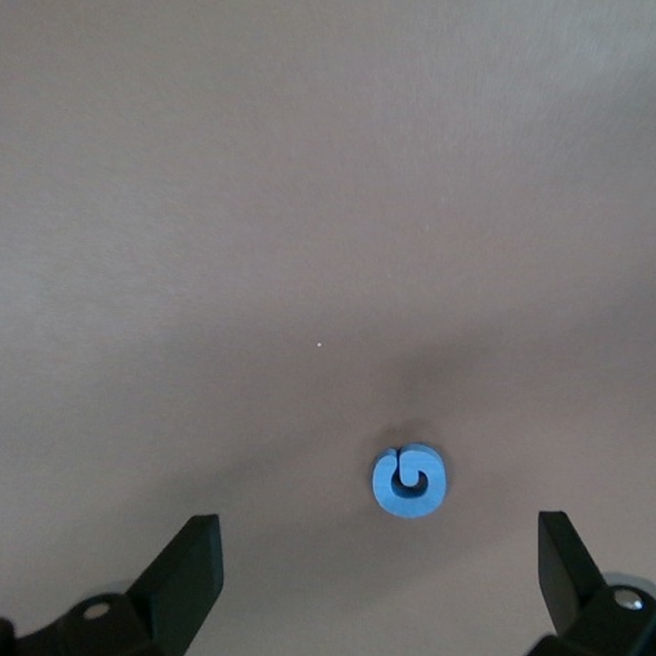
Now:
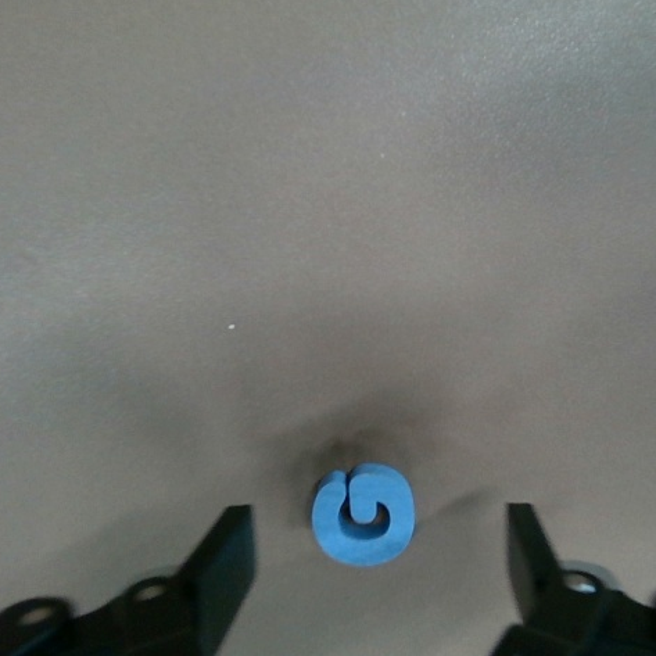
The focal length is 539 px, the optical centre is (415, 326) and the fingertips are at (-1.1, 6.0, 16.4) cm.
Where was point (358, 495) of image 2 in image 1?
[406, 466]
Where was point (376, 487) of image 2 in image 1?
[418, 460]
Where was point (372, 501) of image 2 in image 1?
[415, 470]
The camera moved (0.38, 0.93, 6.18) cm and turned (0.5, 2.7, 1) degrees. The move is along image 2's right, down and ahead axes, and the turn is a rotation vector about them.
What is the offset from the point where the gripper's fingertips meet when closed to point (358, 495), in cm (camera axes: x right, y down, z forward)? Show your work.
In image 1: (406, 466)
Lens distortion: small
With the camera's turn undone = (406, 466) rotated by (-0.5, -2.7, -1) degrees = (383, 472)
Parallax in x = 383 − 358 = 25 px
Pixels from centre = 383 − 415 = -32 px
Depth = (focal length × move right − pixels from centre × move ahead) / parallax = (539 × 0.38 − (-32) × 6.18) / 25 = (204.82 − (-197.76)) / 25 = 402.58 / 25 = 16.1 cm
Right of the camera = (x − centre x) × depth / focal length = (358 − 415) × 16.1 / 539 = -1.7 cm
Down from the camera = (y − centre y) × depth / focal length = (495 − 326) × 16.1 / 539 = 5.0 cm
From the fingertips = (right, down, depth) − fingertips = (-1.7, 5.0, 16.1) − (-1.1, 6.0, 16.4) = (-0.6, -1.0, -0.3) cm
Between the fingers? yes
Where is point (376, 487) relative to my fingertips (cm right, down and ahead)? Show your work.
In image 1: (418, 460)
Lens distortion: small
With the camera's turn undone = (418, 460) rotated by (-0.5, -2.7, -1) degrees = (395, 465)
Parallax in y = 465 − 487 = -22 px
Pixels from centre = 465 − 326 = 139 px
Depth = (focal length × move down − pixels from centre × move ahead) / parallax = (539 × 0.93 − 139 × 6.18) / (-22) = (501.27 − 859.02) / (-22) = -357.75 / (-22) = 16.3 cm
Right of the camera = (x − centre x) × depth / focal length = (376 − 415) × 16.3 / 539 = -1.2 cm
Down from the camera = (y − centre y) × depth / focal length = (487 − 326) × 16.3 / 539 = 4.9 cm
From the fingertips = (right, down, depth) − fingertips = (-1.2, 4.9, 16.3) − (-1.1, 6.0, 16.4) = (-0.1, -1.1, -0.1) cm
Between the fingers? maybe
